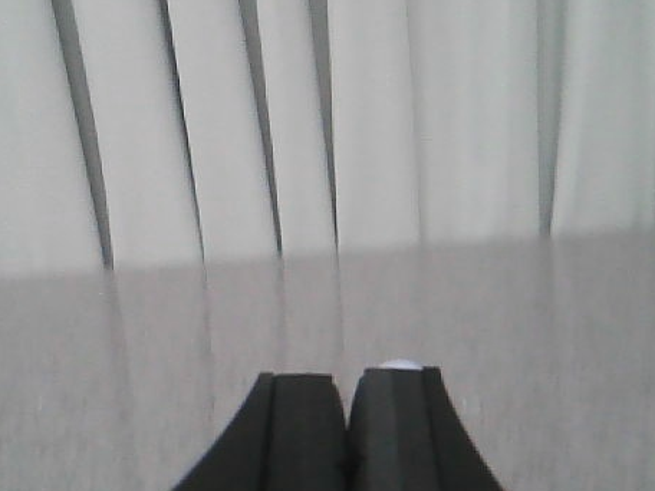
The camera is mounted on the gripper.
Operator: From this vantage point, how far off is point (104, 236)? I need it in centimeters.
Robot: 75.5 cm.
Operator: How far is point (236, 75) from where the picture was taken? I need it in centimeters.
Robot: 70.6 cm.
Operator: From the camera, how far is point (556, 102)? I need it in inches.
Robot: 29.4 in.
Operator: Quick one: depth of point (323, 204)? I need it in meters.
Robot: 0.748 m.
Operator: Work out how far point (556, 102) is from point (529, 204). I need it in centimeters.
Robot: 11.1 cm.
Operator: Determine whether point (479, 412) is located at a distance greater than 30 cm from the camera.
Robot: Yes.
